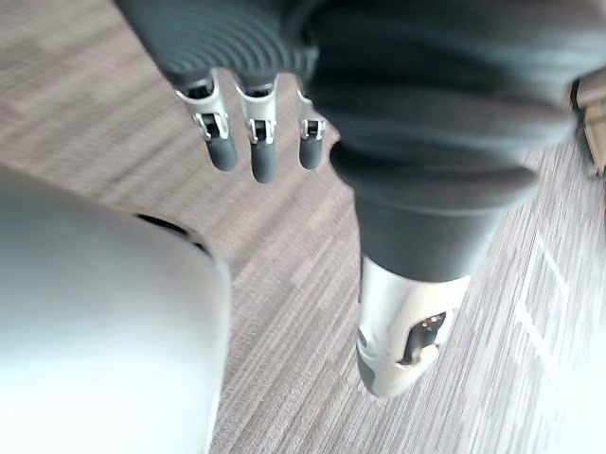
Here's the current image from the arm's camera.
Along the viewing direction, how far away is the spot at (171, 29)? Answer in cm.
About 6.9 cm
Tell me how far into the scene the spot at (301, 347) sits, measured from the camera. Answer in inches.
About 21.6 in
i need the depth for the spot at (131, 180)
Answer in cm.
About 44.8 cm
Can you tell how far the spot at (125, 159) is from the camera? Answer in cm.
About 44.9 cm
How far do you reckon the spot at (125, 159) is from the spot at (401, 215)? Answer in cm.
About 50.5 cm
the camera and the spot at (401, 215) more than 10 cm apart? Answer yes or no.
No
